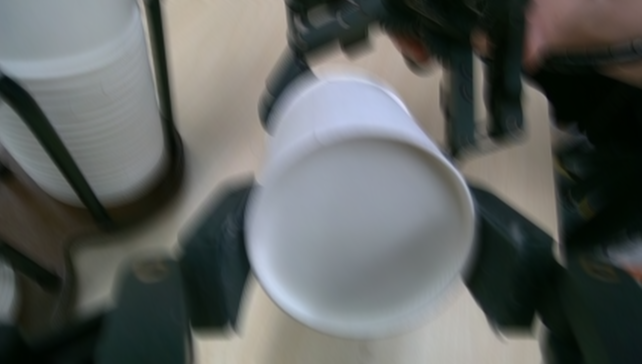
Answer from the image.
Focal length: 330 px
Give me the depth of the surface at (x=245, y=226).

About 3.3 inches.

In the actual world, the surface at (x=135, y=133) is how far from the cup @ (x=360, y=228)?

Straight line: 5.8 inches.

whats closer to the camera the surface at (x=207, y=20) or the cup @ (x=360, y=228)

the cup @ (x=360, y=228)

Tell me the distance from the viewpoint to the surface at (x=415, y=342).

Close to 8.5 inches.

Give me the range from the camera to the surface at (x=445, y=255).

3.2 inches, roughly.

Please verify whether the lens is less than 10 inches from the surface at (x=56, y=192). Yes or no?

Yes

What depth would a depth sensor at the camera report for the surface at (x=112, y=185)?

Close to 7.4 inches.

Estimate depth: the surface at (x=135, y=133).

Roughly 6.8 inches from the viewpoint.

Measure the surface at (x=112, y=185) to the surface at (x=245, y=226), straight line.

I get 5.7 inches.

